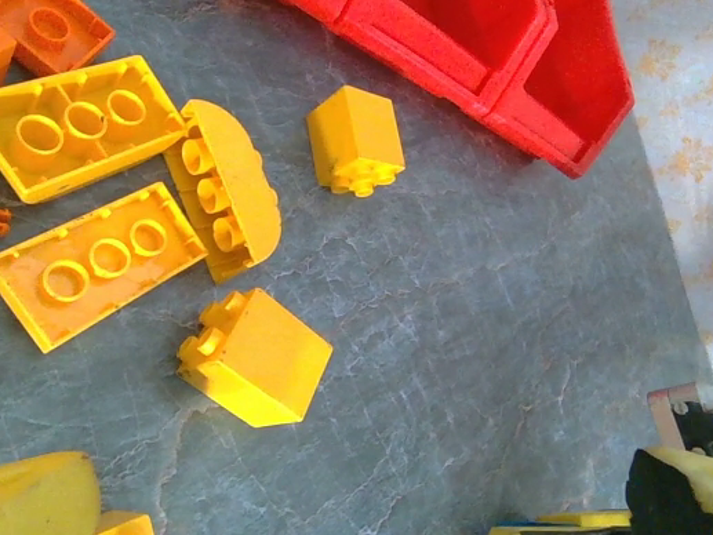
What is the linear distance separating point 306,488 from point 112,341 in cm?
9.5

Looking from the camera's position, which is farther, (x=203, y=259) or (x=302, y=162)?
(x=302, y=162)

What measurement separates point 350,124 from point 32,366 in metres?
0.162

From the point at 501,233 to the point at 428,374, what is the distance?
134 millimetres

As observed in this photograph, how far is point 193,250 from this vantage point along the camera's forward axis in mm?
200

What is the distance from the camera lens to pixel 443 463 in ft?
0.886

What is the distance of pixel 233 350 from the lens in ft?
0.578

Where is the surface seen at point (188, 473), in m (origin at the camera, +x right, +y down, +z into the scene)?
(-0.058, 0.072, 0.186)

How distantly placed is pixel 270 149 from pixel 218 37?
5.7 centimetres

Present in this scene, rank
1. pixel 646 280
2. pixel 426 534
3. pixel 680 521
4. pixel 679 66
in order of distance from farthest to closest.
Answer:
pixel 679 66
pixel 646 280
pixel 426 534
pixel 680 521

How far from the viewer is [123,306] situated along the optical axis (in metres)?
0.188

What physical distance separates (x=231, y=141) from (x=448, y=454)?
0.609 ft

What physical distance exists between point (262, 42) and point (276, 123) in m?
0.045

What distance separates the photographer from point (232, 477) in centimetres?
19.6

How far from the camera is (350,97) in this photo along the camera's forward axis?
25.5cm

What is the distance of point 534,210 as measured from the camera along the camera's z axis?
415 mm

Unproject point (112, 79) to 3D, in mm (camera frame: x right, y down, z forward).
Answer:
(-86, -66, 190)

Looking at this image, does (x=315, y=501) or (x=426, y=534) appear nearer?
(x=315, y=501)

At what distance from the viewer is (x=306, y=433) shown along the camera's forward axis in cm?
22.3

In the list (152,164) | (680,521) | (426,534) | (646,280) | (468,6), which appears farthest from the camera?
(646,280)

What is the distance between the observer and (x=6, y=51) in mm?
157

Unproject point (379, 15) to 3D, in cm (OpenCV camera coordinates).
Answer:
(1.2, -12.7, 27.6)

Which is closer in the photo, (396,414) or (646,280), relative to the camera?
(396,414)
